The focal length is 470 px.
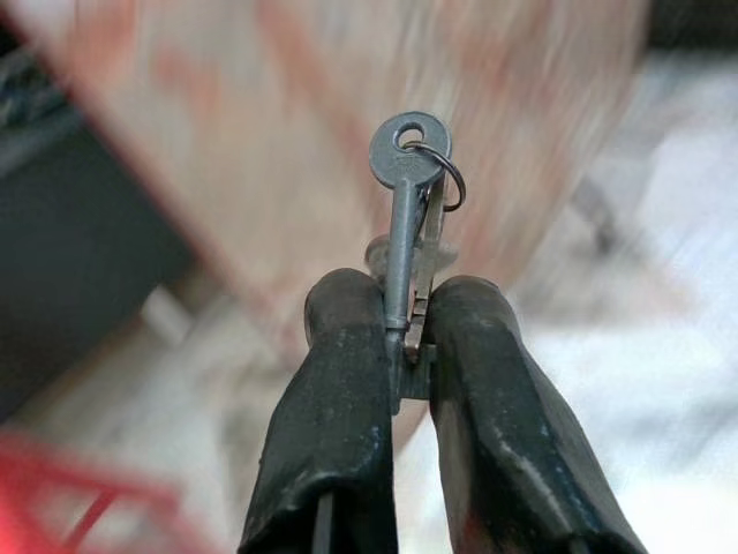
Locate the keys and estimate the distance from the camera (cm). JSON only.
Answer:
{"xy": [407, 221], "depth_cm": 9.3}

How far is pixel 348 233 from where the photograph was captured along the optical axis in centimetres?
40.5

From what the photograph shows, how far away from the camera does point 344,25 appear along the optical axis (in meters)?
0.329

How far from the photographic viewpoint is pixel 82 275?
0.873 meters

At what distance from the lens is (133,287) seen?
94.0 centimetres

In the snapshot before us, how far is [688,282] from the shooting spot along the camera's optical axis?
89.4cm

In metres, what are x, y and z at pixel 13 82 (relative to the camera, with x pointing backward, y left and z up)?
(-0.903, 0.700, 0.374)

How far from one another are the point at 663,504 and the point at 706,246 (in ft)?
1.707

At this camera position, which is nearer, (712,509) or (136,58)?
(136,58)

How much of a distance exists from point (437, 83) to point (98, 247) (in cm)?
74.2

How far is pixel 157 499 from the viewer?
92.4 centimetres

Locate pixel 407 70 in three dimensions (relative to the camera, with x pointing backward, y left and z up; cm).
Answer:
(-39.0, -2.9, 17.1)

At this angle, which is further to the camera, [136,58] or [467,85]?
[467,85]

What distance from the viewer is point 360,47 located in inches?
13.61

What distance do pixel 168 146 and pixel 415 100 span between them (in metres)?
0.225

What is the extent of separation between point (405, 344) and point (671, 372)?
89.7 cm

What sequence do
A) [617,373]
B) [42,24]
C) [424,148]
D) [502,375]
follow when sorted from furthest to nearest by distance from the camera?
[617,373] → [42,24] → [424,148] → [502,375]

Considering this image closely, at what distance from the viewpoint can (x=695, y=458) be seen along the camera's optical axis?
720 mm
